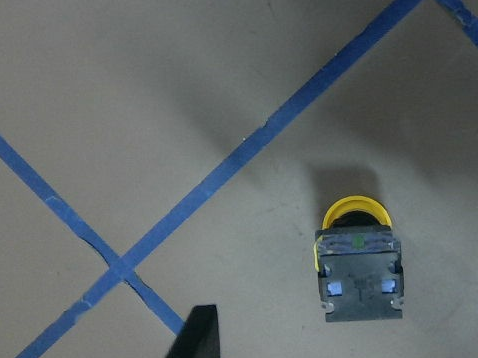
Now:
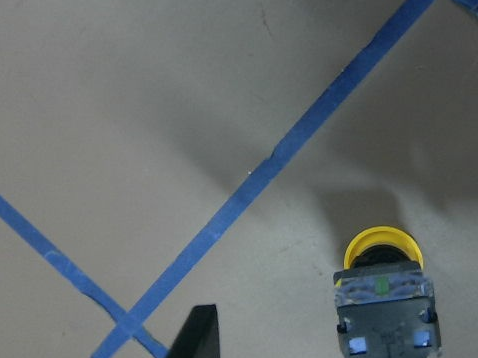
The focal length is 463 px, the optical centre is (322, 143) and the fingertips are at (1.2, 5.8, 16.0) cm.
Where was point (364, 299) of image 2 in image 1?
[342, 250]
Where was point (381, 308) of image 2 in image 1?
[356, 258]
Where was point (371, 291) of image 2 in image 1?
[348, 245]
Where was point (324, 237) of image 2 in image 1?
[306, 202]
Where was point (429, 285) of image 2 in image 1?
[397, 243]
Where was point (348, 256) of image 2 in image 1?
[327, 219]
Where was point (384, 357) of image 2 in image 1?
[356, 299]
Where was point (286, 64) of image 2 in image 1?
[285, 44]
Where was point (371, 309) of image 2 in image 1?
[348, 259]
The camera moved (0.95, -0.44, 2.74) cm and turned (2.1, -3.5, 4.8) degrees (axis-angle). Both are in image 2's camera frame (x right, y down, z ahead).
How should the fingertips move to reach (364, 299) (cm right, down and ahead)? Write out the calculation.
Match in image 1: (342, 250)
Lens distortion: small
With the camera's turn undone = (342, 250) rotated by (-2.1, 3.5, -4.8) degrees = (380, 265)
Disparity in y = 265 − 299 = -34 px
Pixels from centre = 265 − 143 = 122 px
Depth = (focal length × move down − pixels from centre × move ahead) ÷ disparity = (463 × (-0.44) − 122 × 2.74) ÷ (-34) = (-203.72 − 334.28) ÷ (-34) = -538 ÷ (-34) = 15.8 cm
Right of the camera = (x − centre x) × depth ÷ focal length = (364 − 322) × 15.8 ÷ 463 = 1.4 cm
Down from the camera = (y − centre y) × depth ÷ focal length = (299 − 143) × 15.8 ÷ 463 = 5.3 cm
From the fingertips = (right, down, depth) − fingertips = (1.4, 5.3, 15.8) − (1.2, 5.8, 16.0) = (0.2, -0.5, -0.2) cm
Would closing now pinch that exact spot? yes
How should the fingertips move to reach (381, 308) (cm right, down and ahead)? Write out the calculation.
Match in image 1: (356, 258)
Lens distortion: small
With the camera's turn undone = (356, 258) rotated by (-2.1, 3.5, -4.8) degrees = (395, 273)
Disparity in y = 273 − 308 = -35 px
Pixels from centre = 273 − 143 = 130 px
Depth = (focal length × move down − pixels from centre × move ahead) ÷ disparity = (463 × (-0.44) − 130 × 2.74) ÷ (-35) = (-203.72 − 356.2) ÷ (-35) = -559.92 ÷ (-35) = 16.0 cm
Right of the camera = (x − centre x) × depth ÷ focal length = (381 − 322) × 16.0 ÷ 463 = 2.0 cm
Down from the camera = (y − centre y) × depth ÷ focal length = (308 − 143) × 16.0 ÷ 463 = 5.7 cm
From the fingertips = (right, down, depth) − fingertips = (2.0, 5.7, 16.0) − (1.2, 5.8, 16.0) = (0.8, -0.1, 0.0) cm
Would closing now pinch that exact spot? yes
